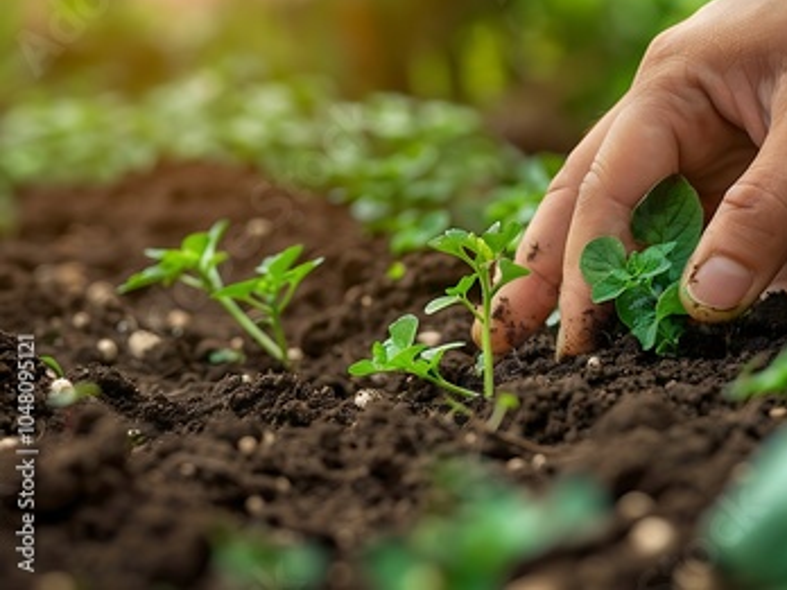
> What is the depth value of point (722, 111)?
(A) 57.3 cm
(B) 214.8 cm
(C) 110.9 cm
(A)
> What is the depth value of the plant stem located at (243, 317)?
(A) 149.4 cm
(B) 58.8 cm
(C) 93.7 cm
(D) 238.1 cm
(B)
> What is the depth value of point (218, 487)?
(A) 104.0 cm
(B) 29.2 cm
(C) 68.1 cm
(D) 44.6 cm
(D)
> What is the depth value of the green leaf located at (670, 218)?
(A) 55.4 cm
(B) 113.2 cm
(A)
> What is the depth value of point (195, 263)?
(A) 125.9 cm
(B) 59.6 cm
(B)
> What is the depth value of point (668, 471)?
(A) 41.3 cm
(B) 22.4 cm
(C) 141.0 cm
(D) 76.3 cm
(A)
